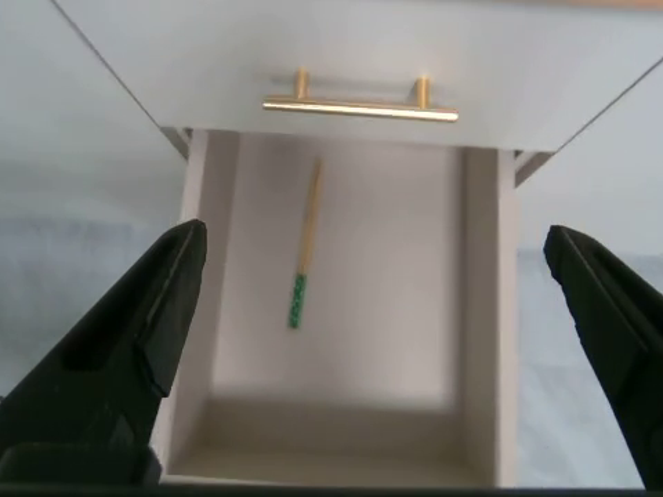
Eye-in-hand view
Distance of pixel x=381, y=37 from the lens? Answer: about 26.7 cm
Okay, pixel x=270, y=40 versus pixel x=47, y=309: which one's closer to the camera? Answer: pixel x=270, y=40
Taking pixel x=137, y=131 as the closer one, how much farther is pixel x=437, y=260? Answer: about 18.1 cm
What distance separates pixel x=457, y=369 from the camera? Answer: about 57.5 cm
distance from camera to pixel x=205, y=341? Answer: about 54.0 cm
